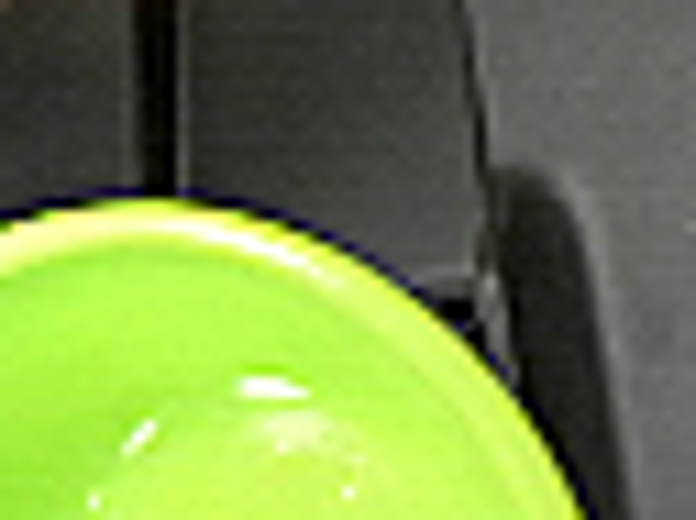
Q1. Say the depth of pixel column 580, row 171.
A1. 414 millimetres

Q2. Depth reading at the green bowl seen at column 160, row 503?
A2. 169 millimetres

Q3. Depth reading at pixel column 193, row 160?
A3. 560 millimetres

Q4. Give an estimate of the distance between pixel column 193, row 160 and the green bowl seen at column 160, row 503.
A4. 406 millimetres

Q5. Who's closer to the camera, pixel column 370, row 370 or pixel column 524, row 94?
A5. pixel column 370, row 370

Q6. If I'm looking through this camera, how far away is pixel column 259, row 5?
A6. 562 millimetres

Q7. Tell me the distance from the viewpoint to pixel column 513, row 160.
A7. 427 millimetres

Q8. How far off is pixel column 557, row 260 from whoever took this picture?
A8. 410 millimetres

